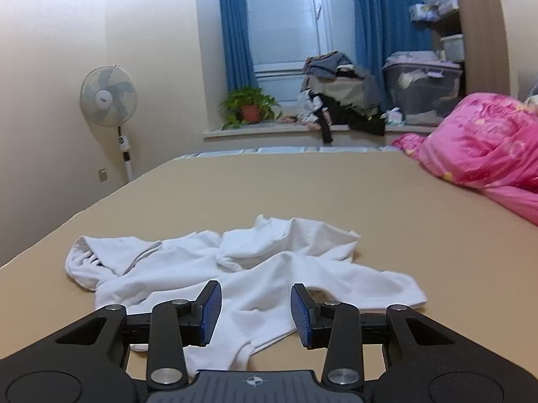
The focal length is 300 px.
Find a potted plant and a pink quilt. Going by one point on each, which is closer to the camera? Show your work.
Potted plant: at (246, 104), depth ≈ 223.6 cm
Pink quilt: at (496, 148), depth ≈ 72.4 cm
Depths: 72.4 < 223.6
Answer: pink quilt
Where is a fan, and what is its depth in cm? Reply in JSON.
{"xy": [108, 92], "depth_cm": 168.1}
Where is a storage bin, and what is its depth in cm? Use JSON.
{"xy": [424, 88], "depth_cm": 167.4}
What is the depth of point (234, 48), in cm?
231.0
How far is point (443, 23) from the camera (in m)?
1.689
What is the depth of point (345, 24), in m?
2.165
